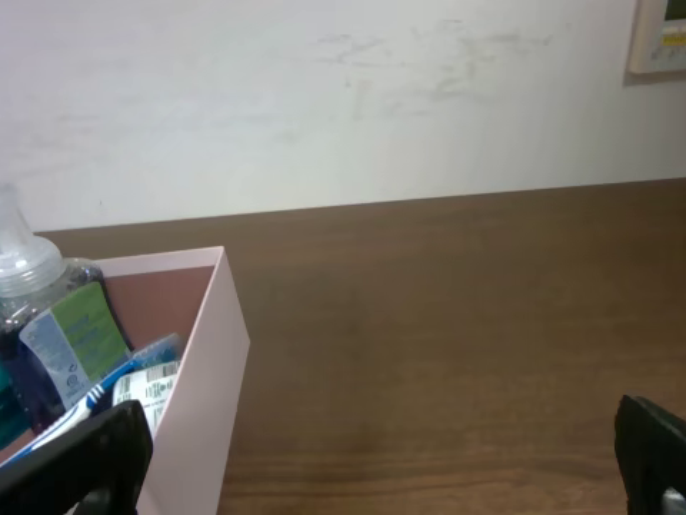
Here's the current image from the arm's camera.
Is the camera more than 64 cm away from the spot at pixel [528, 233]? no
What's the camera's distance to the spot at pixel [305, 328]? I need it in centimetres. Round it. Relative to the camera, the spot at pixel [305, 328] sits at a depth of 40 cm.
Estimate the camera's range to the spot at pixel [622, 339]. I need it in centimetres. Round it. The spot at pixel [622, 339] sits 35 cm from the camera.
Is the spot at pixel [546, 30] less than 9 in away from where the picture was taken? no
